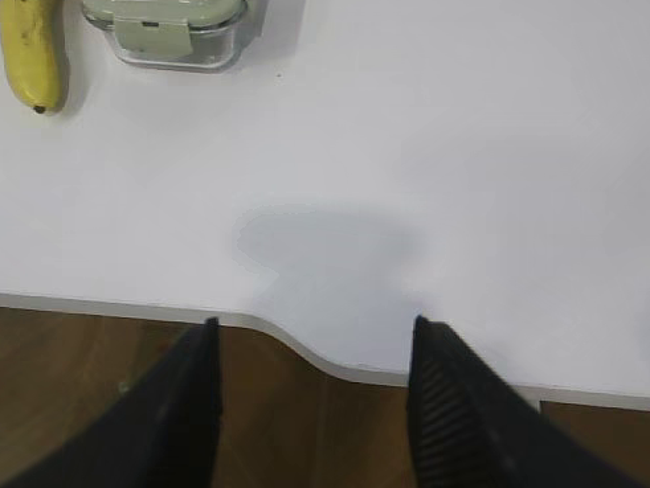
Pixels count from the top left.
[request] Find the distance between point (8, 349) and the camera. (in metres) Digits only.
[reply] 1.22
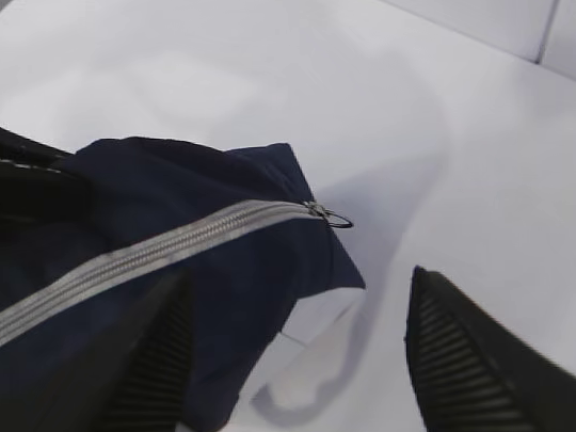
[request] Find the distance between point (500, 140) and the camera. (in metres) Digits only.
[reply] 0.46
